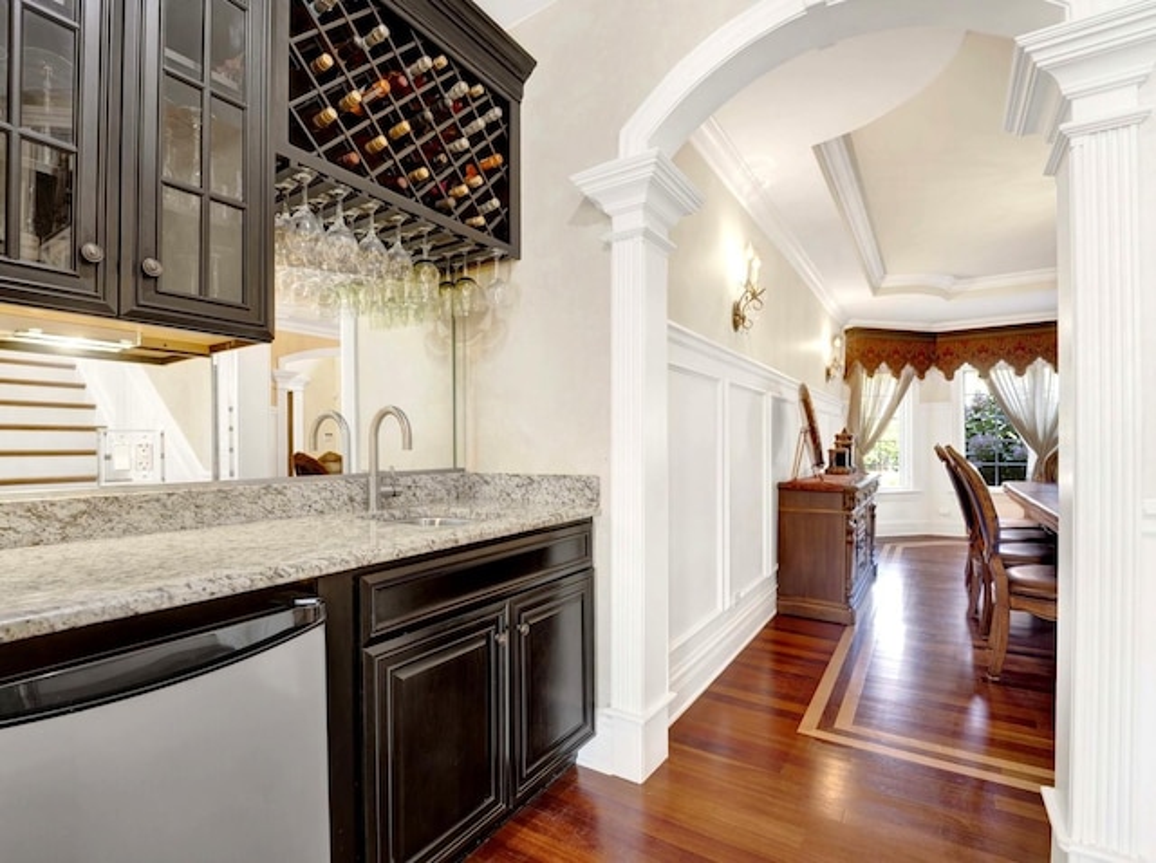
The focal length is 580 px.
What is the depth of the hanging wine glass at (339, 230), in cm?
191.1
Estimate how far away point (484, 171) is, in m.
2.26
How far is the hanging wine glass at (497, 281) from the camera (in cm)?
243.8
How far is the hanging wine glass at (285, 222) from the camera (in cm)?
190.6
